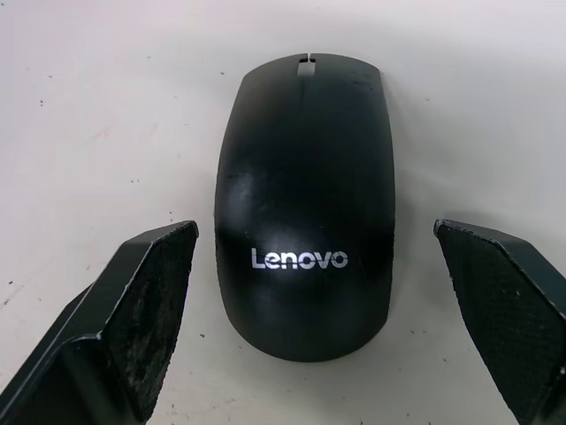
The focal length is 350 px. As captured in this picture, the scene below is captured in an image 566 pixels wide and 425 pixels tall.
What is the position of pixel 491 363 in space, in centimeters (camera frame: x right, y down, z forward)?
(4.5, 3.4, 7.4)

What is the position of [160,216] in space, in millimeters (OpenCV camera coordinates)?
(-45, 3, 129)

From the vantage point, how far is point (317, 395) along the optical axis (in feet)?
0.330

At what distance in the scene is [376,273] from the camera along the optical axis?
9.5 cm

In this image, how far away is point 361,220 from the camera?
95 millimetres

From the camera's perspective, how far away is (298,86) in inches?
4.73

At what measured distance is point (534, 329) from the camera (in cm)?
6.1

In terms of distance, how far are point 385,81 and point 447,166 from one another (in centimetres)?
4.5

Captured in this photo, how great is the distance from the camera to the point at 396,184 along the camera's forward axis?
4.78 inches

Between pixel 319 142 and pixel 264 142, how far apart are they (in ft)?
0.055

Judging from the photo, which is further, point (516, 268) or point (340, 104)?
point (340, 104)

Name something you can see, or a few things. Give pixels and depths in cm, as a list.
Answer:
- mouse cover (306, 204): 9.6 cm

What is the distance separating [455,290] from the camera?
92mm

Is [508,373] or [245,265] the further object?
[245,265]

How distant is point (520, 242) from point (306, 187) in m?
0.052

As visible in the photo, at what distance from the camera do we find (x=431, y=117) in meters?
0.131

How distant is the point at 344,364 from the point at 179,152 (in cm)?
9.9

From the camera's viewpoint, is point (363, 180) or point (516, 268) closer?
point (516, 268)
